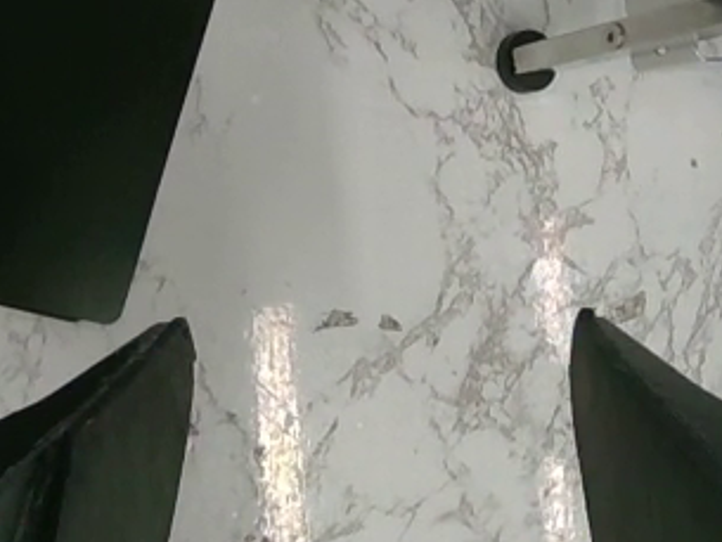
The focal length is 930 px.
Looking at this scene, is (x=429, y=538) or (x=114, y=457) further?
(x=429, y=538)

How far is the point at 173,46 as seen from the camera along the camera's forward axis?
0.290 meters

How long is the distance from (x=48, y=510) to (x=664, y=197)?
33.4 cm

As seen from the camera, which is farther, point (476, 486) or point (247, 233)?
point (476, 486)

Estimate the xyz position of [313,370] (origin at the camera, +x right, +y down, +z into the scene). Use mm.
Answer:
(-16, 34, 320)

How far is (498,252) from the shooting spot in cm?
34.8

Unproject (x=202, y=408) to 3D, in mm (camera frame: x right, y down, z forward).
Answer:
(-51, 44, 304)

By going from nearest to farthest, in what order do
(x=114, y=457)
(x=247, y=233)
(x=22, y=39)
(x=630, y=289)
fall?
(x=114, y=457), (x=22, y=39), (x=247, y=233), (x=630, y=289)

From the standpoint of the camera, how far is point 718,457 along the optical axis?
8.8 cm

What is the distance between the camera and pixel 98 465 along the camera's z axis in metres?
0.104

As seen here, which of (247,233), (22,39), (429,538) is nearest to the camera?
(22,39)

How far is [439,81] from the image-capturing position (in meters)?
0.333

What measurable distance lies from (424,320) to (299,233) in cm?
5.8

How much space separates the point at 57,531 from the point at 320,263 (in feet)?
0.750

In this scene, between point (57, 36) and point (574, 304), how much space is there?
8.36 inches

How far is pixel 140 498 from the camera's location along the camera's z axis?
12.1 centimetres

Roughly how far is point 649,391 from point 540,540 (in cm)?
27.5

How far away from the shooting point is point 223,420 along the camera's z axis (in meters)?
0.308

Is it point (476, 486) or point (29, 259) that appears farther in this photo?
point (476, 486)

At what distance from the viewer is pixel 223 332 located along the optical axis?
30.5 centimetres

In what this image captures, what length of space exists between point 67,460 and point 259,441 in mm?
222

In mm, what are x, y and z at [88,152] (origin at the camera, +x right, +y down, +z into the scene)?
(-82, -36, 281)

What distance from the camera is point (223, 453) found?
1.012 ft
